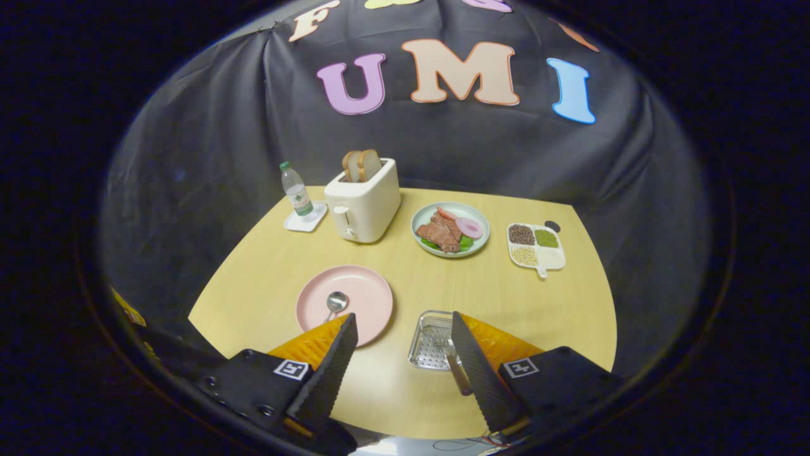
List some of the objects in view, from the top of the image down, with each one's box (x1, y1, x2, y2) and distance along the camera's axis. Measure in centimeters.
- bread slice: [358, 149, 382, 182], 47.4 cm
- bread slice: [342, 151, 361, 182], 46.8 cm
- white toaster: [324, 158, 401, 243], 44.8 cm
- clear plastic bottle: [280, 162, 315, 222], 51.2 cm
- plate of food: [411, 201, 490, 258], 48.6 cm
- white divided dish: [507, 223, 566, 279], 42.7 cm
- pink plate: [296, 265, 393, 347], 40.7 cm
- metal spoon: [323, 291, 348, 324], 39.3 cm
- metal tray: [408, 310, 452, 370], 32.0 cm

